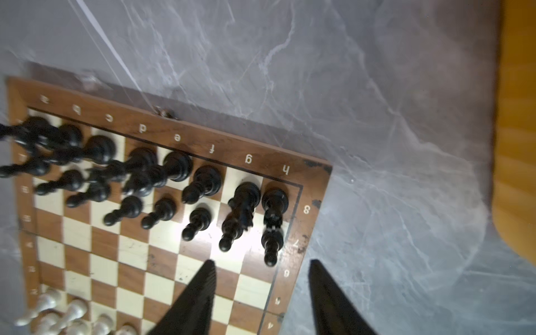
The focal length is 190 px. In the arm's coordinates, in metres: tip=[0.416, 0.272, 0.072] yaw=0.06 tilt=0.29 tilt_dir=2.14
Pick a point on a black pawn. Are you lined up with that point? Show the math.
Black pawn: pixel (271, 246)
Spot straight below the gripper: (262, 250)
Offset right in the image ≈ 0.004 m
Offset up in the image ≈ 0.001 m
Image right, in the arm's axes = (cos(yaw), sin(yaw)) = (cos(0.06), sin(0.06)) = (0.998, 0.060)
Image up, in the arm's axes = (-sin(yaw), cos(yaw)) = (-0.060, 0.998)
Move = offset right * image right + offset up * image up = 0.004 * (0.998, 0.060) + 0.001 * (-0.060, 0.998) = (0.004, 0.001) m
Goal = tip + move = (0.416, 0.272) + (0.004, 0.001) = (0.420, 0.273) m
Length of the move = sqrt(0.004^2 + 0.001^2) = 0.004 m
Lined up (within 0.02 m)? 0.004 < 0.02, so yes
